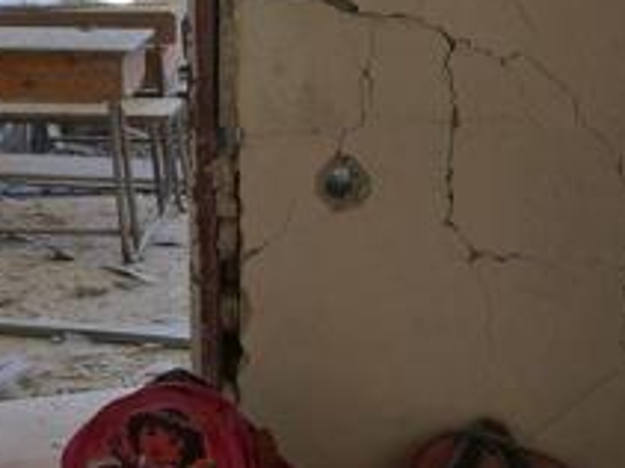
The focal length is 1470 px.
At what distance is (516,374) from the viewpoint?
2434mm

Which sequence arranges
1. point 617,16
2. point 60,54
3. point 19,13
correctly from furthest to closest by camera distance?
point 19,13 → point 60,54 → point 617,16

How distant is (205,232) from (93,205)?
11.0ft

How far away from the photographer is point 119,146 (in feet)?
15.3

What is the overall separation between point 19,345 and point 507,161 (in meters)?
1.86

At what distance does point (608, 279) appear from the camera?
7.80 ft

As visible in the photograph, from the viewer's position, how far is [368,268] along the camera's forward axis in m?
2.42

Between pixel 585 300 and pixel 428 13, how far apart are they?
1.69ft

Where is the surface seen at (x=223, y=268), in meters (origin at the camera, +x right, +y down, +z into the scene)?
(-0.15, 0.06, 2.45)

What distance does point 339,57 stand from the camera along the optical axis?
2338mm

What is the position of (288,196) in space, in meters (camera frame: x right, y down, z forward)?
(-0.04, -0.06, 2.41)

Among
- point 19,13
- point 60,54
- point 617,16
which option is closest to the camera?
point 617,16

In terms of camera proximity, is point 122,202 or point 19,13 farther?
point 19,13

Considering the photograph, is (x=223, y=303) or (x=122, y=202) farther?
(x=122, y=202)

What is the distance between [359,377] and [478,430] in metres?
0.21

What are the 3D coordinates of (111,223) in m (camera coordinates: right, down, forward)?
(-0.74, -0.04, 5.38)

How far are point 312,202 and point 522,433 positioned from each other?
505 mm

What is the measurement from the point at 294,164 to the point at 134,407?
0.49 m

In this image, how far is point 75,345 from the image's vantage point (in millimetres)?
3822

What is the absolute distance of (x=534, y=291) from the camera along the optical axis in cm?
240

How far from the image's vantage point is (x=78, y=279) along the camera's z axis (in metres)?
4.55

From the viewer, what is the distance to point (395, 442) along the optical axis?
249 centimetres
